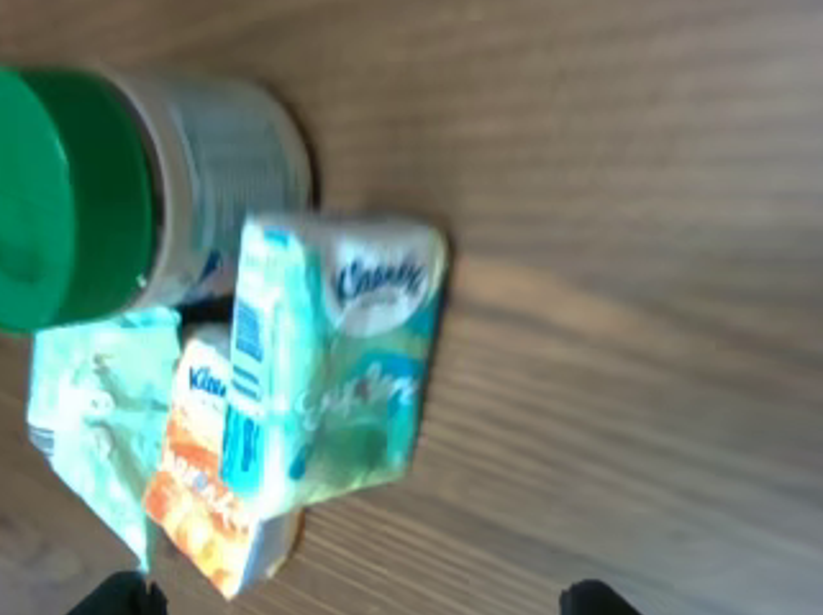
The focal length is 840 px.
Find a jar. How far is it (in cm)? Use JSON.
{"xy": [98, 172], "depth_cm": 18.5}
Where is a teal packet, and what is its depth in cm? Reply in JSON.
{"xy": [339, 293], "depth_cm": 19.5}
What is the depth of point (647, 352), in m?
0.197
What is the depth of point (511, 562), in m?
0.230
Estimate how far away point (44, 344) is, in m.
0.293
